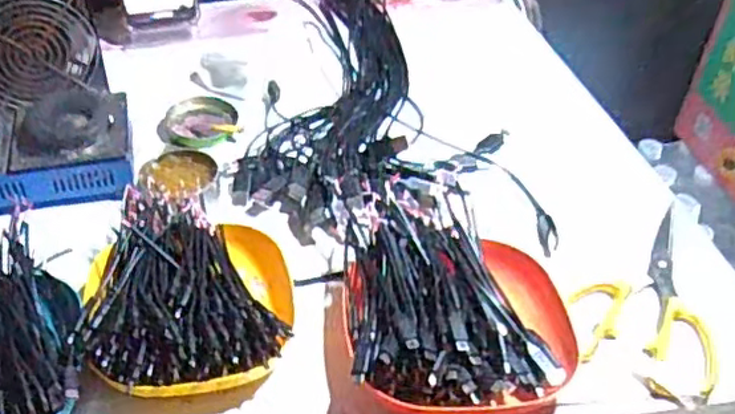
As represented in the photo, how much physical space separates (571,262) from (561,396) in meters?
0.115

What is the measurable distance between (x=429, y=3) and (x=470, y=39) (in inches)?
3.19

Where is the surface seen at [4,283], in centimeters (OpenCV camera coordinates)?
(-24.3, 5.0, 47.5)

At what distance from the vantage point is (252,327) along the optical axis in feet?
1.482

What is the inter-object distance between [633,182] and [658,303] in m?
0.125

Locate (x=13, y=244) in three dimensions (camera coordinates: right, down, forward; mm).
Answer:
(-245, 25, 494)

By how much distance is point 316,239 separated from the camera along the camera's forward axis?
1.855ft

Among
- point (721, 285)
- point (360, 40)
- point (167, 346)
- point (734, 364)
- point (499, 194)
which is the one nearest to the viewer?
point (167, 346)

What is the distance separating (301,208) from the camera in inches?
23.15

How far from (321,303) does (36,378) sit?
0.197 meters

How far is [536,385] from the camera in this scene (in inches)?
18.04

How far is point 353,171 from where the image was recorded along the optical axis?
0.605 m

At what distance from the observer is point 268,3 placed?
0.841 metres

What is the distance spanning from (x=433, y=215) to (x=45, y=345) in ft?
0.886

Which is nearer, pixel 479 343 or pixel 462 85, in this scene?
pixel 479 343

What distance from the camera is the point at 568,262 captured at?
55.8 centimetres

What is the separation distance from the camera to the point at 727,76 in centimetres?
103.1

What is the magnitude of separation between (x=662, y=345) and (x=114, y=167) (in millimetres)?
412

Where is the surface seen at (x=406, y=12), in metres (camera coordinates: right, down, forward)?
(0.038, -0.206, 0.835)

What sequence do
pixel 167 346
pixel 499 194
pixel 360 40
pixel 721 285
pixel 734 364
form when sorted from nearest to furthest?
pixel 167 346 → pixel 734 364 → pixel 721 285 → pixel 499 194 → pixel 360 40

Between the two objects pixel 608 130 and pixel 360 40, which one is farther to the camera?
pixel 360 40

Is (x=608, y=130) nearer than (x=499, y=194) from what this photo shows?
No

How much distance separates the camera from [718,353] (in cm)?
50.3
